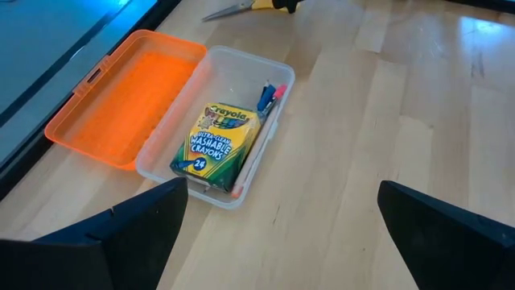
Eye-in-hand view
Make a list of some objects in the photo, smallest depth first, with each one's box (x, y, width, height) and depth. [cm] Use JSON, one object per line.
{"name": "yellow green crayon box", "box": [170, 103, 91, 89], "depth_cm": 30.1}
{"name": "blue pen", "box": [257, 85, 19, 26], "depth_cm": 36.3}

